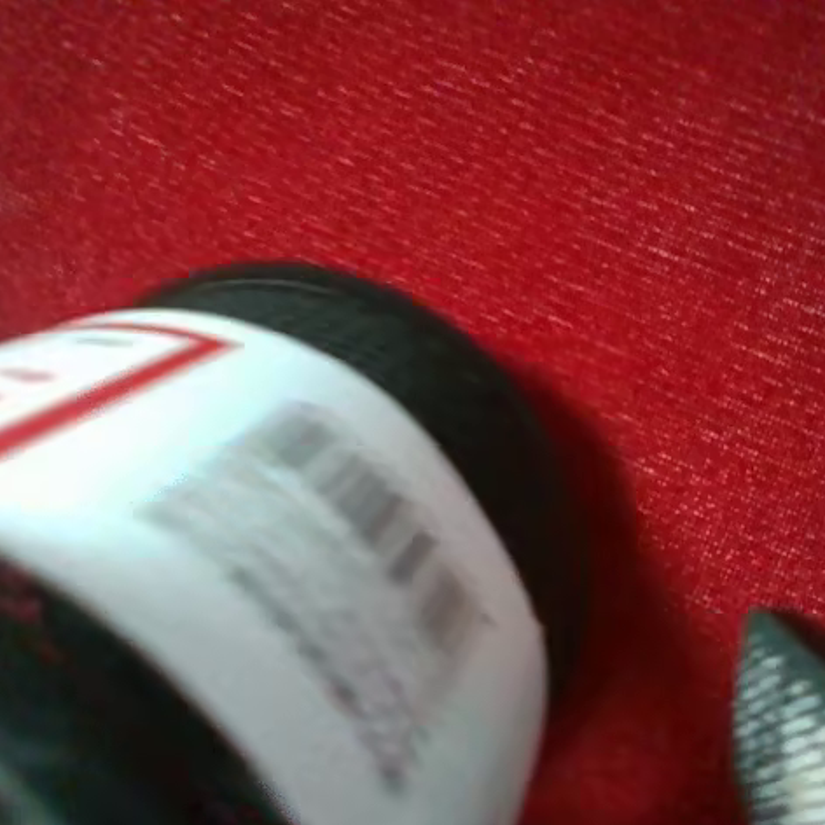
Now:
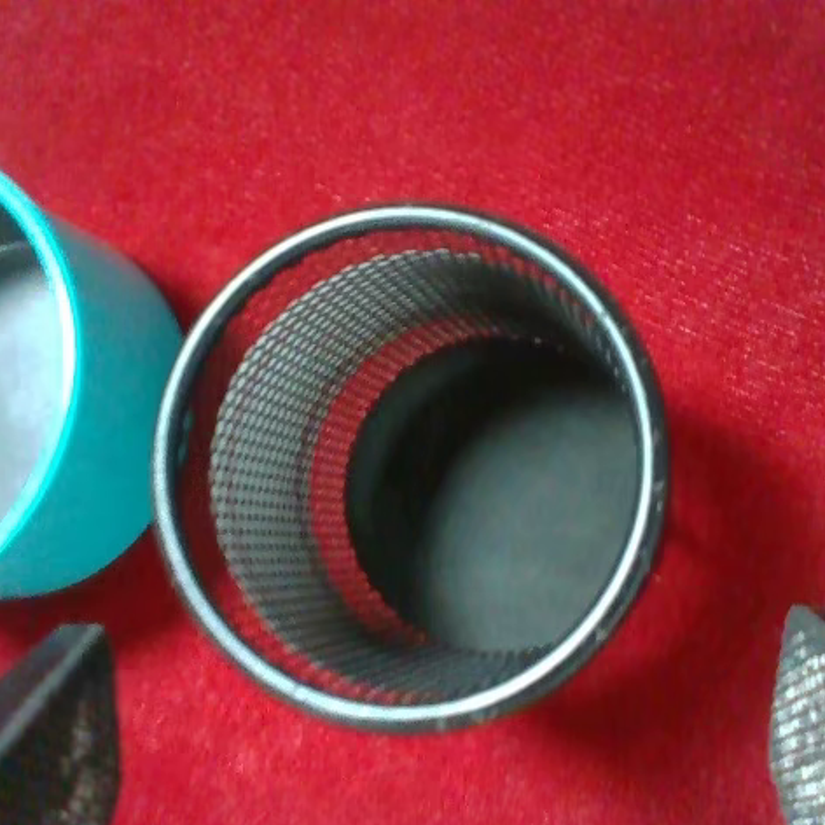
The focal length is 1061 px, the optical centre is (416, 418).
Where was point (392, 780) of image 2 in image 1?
out of view
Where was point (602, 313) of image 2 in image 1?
moved
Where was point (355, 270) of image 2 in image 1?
moved
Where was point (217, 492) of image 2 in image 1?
out of view
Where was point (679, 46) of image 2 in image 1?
out of view
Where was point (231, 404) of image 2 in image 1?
out of view
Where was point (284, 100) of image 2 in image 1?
out of view
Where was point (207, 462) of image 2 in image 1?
out of view
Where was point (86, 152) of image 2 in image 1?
out of view
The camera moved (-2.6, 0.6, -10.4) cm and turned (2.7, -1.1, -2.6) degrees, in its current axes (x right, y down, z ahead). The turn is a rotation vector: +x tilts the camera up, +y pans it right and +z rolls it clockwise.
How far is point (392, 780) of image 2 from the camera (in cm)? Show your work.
In image 1: out of view, so can't triangulate
Estimated depth ≈ 26.0 cm
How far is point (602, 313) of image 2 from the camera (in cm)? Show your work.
In image 1: it moved, so can't triangulate
Estimated depth ≈ 16.0 cm
